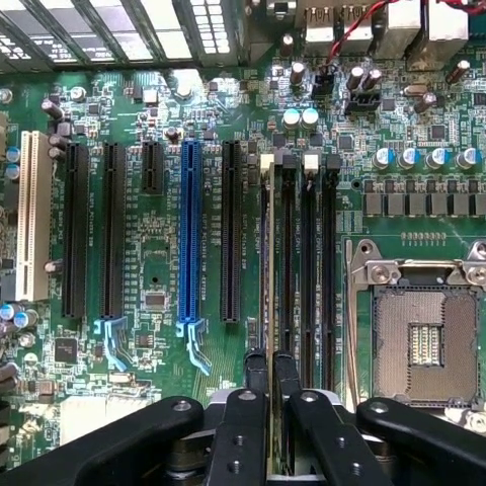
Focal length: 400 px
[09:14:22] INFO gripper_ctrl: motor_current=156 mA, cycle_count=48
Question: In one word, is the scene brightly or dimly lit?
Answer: Brightly

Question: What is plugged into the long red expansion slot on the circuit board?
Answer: The coloured long expansion slot is blue, not red, and nothing is plugged into it.

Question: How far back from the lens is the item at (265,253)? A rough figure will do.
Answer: 20 cm

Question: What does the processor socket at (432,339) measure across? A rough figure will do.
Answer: 5 cm

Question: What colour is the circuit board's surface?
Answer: The circuit board's surface is green.

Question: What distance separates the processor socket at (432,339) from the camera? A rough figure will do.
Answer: 19 cm

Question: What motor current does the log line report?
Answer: 156 mA

